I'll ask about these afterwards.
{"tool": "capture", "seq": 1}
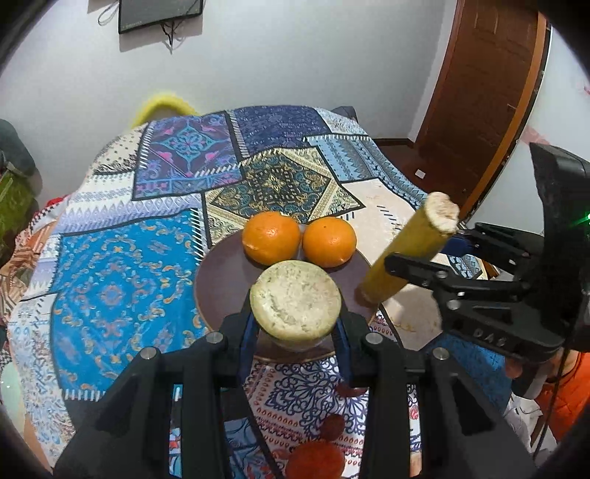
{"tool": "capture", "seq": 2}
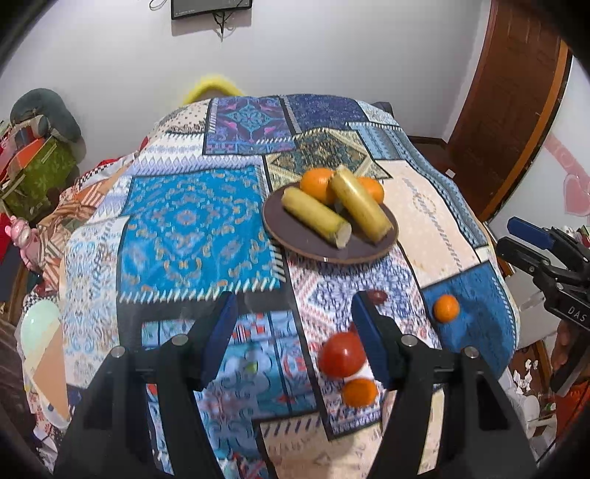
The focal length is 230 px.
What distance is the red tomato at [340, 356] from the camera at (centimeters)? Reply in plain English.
The depth at the red tomato at [340, 356] is 18.3 centimetres.
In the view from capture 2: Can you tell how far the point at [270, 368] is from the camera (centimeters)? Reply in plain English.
From the lens, the point at [270, 368] is about 20.1 centimetres away.
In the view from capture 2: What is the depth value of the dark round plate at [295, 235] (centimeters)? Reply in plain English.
The distance from the camera to the dark round plate at [295, 235] comes out to 29.3 centimetres.
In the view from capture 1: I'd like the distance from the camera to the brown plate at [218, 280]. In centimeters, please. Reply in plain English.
The brown plate at [218, 280] lies at roughly 23.0 centimetres from the camera.
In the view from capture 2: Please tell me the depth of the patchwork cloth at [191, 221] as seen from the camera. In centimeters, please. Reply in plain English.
Looking through the camera, the patchwork cloth at [191, 221] is about 30.0 centimetres away.
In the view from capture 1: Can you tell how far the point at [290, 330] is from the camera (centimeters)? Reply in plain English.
The distance from the camera to the point at [290, 330] is 8.7 centimetres.
